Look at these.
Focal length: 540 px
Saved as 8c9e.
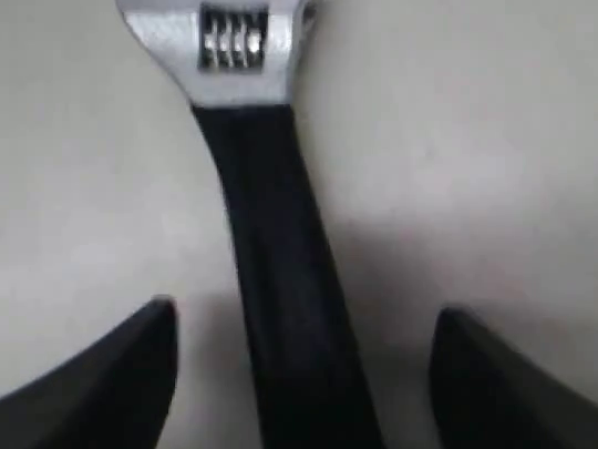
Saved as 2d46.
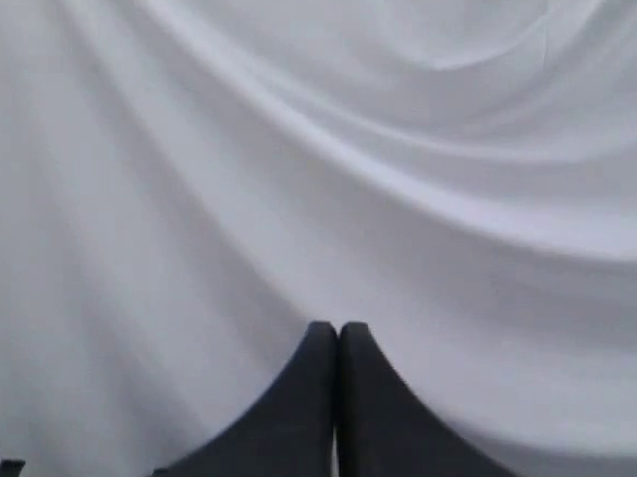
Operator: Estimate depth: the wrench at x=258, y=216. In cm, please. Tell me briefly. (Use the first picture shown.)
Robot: It's roughly 10.9 centimeters from the lens.
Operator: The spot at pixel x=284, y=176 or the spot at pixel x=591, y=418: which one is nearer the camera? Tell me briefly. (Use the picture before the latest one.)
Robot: The spot at pixel x=591, y=418, it seems.
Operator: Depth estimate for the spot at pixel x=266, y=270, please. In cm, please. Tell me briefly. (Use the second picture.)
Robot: Estimated at 52.7 centimeters.
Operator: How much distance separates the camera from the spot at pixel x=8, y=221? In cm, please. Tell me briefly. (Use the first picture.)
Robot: Looks like 13.9 centimeters.
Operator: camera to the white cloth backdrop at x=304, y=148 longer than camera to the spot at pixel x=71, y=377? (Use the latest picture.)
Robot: No.
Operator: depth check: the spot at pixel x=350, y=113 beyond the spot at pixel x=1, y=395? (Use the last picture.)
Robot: No.
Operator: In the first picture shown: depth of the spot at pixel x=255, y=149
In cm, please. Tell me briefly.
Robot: Estimated at 11.2 centimeters.
